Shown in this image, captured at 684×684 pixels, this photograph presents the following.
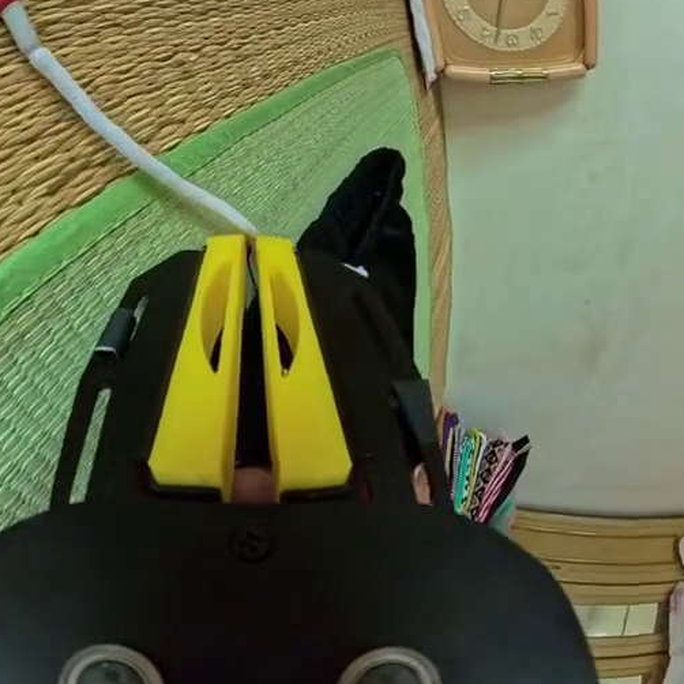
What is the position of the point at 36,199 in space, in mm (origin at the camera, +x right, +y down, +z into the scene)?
(-106, -46, 98)

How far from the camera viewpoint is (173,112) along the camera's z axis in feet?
0.48

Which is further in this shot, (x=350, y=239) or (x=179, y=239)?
(x=350, y=239)

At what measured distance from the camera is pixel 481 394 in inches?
57.38

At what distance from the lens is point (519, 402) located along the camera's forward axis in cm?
139.4

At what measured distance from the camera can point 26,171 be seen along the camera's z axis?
3.60 inches

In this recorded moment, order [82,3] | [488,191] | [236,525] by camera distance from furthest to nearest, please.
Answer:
[488,191]
[82,3]
[236,525]

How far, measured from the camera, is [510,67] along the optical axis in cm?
60.8

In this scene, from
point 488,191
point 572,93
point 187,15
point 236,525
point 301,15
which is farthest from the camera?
point 488,191

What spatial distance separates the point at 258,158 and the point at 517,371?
129.1cm

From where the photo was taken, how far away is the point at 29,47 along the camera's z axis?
0.07 m

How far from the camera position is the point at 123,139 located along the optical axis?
0.389 feet

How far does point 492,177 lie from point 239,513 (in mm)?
997

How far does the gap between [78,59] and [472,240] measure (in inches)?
41.56

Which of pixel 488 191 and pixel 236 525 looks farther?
pixel 488 191

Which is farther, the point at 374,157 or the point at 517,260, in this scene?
the point at 517,260

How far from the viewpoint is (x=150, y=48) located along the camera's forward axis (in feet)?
0.40

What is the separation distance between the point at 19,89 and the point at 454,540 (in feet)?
0.56

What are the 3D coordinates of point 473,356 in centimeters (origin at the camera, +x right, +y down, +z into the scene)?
(46.1, 6.1, 133.9)

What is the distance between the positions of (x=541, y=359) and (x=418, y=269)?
2.491 ft

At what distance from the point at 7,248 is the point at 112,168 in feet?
0.18

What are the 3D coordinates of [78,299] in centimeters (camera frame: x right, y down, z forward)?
(-10.0, -1.3, 12.3)

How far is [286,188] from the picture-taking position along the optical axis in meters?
0.25
